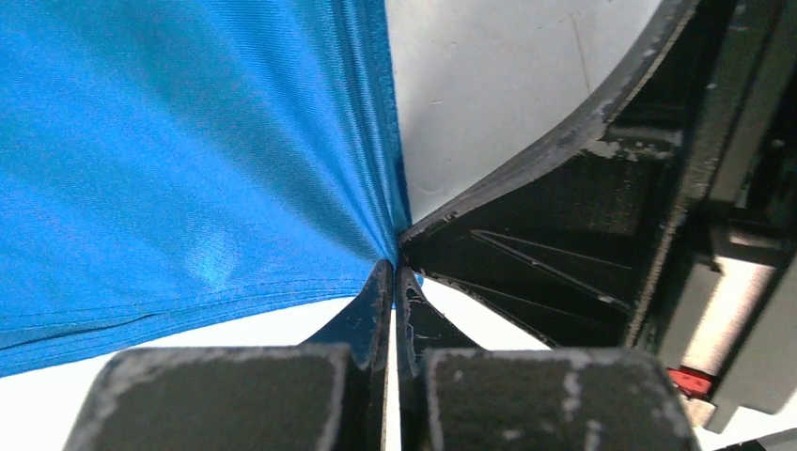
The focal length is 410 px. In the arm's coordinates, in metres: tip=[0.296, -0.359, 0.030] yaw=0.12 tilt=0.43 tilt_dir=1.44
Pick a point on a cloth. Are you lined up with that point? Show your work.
Cloth: pixel (203, 194)
Going straight down, the gripper lands at: (392, 252)
Error right in the picture ≈ -0.069 m
Error up in the picture ≈ 0.028 m
Picture right, in the arm's axes = (cos(yaw), sin(yaw)) = (cos(0.12), sin(0.12)) = (0.993, 0.120)
Picture up, in the arm's axes = (-sin(yaw), cos(yaw)) = (-0.120, 0.993)
Move = error right × picture right + error up × picture up = -0.069 × (0.993, 0.120) + 0.028 × (-0.120, 0.993) = (-0.072, 0.020) m
New position = tip + move = (0.296, -0.359) + (-0.072, 0.020) = (0.224, -0.339) m
Distance to move = √((-0.072)² + 0.020²) = 0.075 m
Lined up (within 0.02 m)? 0.075 ≥ 0.02, so no
